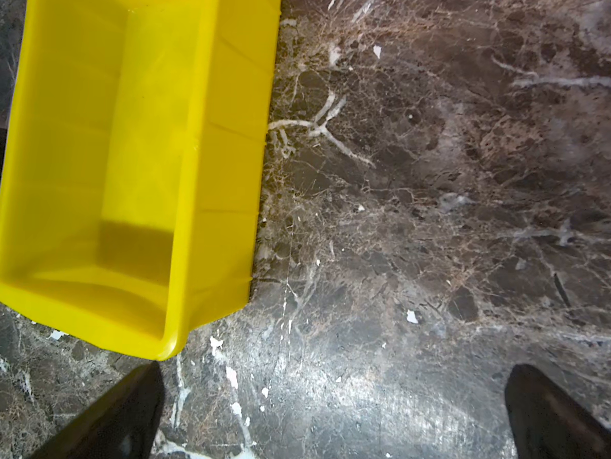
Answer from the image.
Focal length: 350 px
> Please give the three-axis offset from the jaws to the bin near (237, 107).
[A] left 5.7 cm, down 3.2 cm, forward 14.0 cm
[B] right 5.7 cm, up 3.2 cm, forward 14.0 cm
[C] right 5.7 cm, down 3.2 cm, forward 14.0 cm
[D] left 5.7 cm, up 3.2 cm, forward 14.0 cm
D
